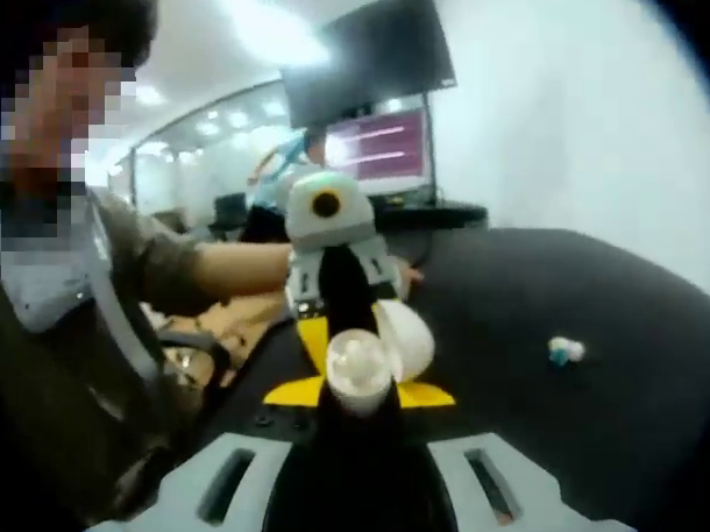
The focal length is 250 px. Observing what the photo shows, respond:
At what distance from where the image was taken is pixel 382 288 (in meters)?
0.175

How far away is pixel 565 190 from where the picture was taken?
535mm

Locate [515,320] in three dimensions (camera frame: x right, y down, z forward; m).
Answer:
(0.135, 0.047, 0.173)

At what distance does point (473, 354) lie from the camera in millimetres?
146

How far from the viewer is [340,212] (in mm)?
201

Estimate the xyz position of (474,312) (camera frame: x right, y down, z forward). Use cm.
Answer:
(10.6, 4.2, 19.8)

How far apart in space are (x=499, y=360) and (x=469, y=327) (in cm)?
4.6

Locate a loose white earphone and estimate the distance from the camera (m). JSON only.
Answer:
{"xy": [563, 350], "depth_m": 0.108}

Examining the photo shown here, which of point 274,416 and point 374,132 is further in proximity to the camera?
point 374,132

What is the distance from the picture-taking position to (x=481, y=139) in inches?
42.68

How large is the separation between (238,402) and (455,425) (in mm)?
124

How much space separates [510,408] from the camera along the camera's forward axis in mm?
95

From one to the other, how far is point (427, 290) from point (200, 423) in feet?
0.785

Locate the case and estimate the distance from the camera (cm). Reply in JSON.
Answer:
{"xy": [359, 368], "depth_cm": 9.2}

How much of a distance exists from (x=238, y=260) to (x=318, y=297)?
7.35 inches

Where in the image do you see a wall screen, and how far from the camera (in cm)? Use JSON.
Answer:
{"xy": [383, 143], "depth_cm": 66.9}

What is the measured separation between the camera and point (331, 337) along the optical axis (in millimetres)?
146

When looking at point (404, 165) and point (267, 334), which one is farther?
point (404, 165)

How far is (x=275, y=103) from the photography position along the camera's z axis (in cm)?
233.1

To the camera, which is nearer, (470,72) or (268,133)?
(470,72)
